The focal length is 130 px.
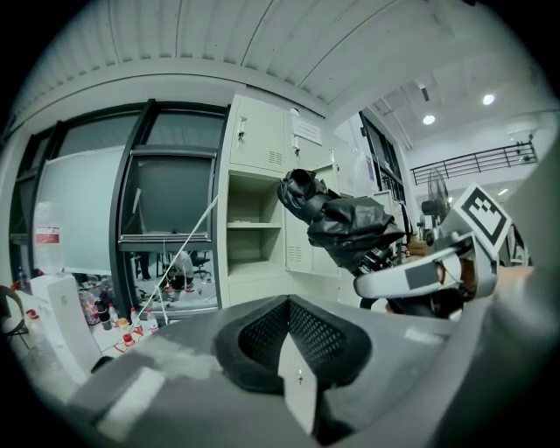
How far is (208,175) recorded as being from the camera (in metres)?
1.083

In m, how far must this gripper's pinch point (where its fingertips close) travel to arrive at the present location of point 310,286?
0.569

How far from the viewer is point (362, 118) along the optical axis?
212.6 centimetres

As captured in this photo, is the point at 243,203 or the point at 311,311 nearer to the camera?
the point at 311,311

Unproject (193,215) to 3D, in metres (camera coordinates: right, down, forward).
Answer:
(-0.772, -0.084, 1.027)

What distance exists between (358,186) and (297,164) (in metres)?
0.546

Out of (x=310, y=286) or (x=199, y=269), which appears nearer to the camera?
(x=310, y=286)

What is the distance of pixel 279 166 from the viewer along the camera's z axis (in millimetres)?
579

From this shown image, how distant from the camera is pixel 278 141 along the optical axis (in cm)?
58.8

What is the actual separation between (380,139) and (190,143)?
461.4cm

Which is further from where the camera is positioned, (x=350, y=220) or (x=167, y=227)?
(x=167, y=227)

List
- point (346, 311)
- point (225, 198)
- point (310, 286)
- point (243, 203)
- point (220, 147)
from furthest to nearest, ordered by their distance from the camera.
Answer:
1. point (220, 147)
2. point (243, 203)
3. point (310, 286)
4. point (225, 198)
5. point (346, 311)

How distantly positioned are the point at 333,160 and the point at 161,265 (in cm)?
166.2

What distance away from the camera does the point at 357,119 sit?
1.988 m

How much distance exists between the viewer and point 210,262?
1323mm

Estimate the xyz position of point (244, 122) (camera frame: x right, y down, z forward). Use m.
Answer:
(-0.175, -0.481, 0.511)

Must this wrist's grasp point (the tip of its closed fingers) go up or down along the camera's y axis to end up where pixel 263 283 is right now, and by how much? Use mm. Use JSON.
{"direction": "down", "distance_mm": 182}

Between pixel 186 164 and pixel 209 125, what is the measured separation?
58.0 cm

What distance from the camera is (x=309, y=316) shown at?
0.250 feet

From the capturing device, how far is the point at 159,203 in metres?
0.915

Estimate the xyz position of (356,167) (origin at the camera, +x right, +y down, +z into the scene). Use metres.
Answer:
(0.579, -0.451, 0.903)

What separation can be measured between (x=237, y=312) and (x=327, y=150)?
922mm

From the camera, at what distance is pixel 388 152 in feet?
9.784

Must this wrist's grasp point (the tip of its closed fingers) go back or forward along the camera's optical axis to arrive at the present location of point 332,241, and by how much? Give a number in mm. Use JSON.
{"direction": "forward", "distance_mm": 34}

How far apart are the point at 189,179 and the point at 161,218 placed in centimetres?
42.6

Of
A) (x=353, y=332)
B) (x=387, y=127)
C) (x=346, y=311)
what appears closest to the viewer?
(x=353, y=332)

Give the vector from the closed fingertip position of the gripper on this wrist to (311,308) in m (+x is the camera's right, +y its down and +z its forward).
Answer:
(0.012, 0.004, -0.029)
